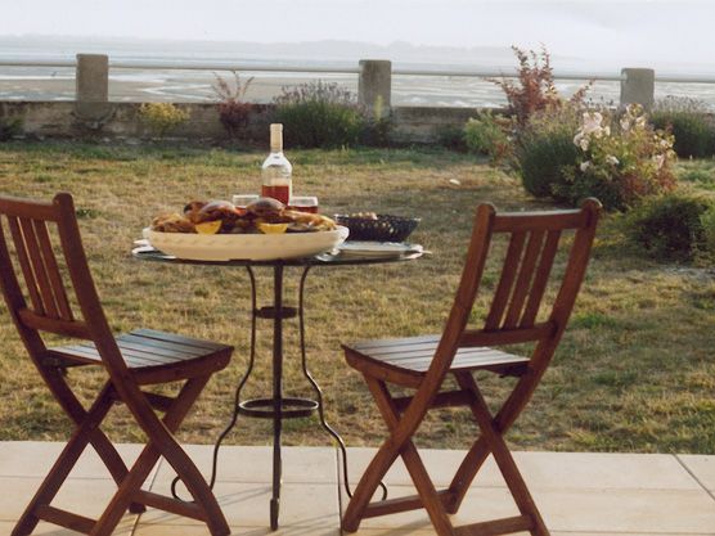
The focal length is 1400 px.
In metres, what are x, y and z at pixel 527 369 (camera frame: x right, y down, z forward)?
(0.48, 0.28, 3.91)

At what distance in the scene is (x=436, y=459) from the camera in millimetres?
4732

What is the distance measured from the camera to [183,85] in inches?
1631

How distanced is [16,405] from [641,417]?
2.63 m

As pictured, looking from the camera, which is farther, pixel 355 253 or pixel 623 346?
pixel 623 346

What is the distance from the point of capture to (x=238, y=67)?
1875cm

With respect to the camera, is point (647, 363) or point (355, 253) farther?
point (647, 363)

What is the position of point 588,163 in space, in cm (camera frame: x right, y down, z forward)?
(183, -83, 1114)

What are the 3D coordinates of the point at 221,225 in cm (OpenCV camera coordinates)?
(-38, -12, 390)

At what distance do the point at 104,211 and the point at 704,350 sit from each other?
5.46m

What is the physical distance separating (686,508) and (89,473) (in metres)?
1.88

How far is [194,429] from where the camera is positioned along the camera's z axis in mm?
5634

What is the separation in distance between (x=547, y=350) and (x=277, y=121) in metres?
12.6

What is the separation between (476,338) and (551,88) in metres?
10.7

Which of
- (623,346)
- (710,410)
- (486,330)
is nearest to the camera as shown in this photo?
(486,330)

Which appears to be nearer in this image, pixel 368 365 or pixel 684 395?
pixel 368 365

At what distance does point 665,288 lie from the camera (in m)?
8.56

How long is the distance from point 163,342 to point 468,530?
1.04 metres

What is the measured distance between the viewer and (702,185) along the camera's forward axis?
43.8ft

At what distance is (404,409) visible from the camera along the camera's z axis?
13.0ft

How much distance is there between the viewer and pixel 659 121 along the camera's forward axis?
16.6m

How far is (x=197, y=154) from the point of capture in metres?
15.0

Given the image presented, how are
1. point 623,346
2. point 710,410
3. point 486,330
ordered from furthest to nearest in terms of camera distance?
point 623,346 → point 710,410 → point 486,330
